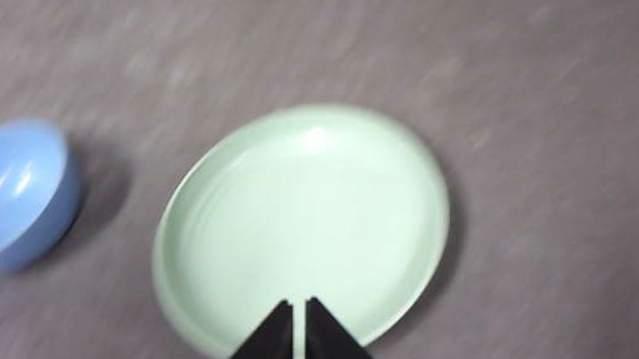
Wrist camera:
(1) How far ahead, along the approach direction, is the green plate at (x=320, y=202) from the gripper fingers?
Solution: 11 inches
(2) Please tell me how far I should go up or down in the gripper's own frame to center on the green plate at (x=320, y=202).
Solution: 4 inches down
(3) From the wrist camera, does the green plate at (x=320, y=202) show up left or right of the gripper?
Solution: right
